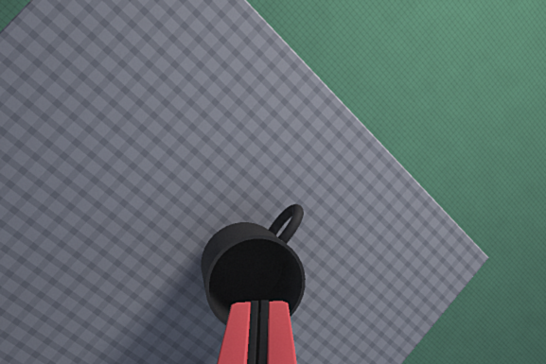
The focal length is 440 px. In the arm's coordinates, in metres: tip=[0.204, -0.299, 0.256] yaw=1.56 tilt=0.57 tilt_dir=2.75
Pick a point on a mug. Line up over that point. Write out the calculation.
Mug: pixel (254, 265)
Going straight down, the gripper lands at: (206, 210)
Offset right in the image ≈ 0.045 m
Offset up in the image ≈ -0.060 m
Image right, in the arm's axes = (cos(yaw), sin(yaw)) = (cos(1.56), sin(1.56)) = (0.011, 1.000)
Image up, in the arm's axes = (-sin(yaw), cos(yaw)) = (-1.000, 0.011)
Move = offset right · image right + offset up · image up = 0.045 · (0.011, 1.000) + (-0.060) · (-1.000, 0.011) = (0.060, 0.044) m
Target = tip + move = (0.204, -0.299) + (0.060, 0.044) = (0.264, -0.255) m
Length of the move = √(0.060² + 0.044²) = 0.074 m
Lined up already (within 0.02 m)? 0.074 ≥ 0.02, so no
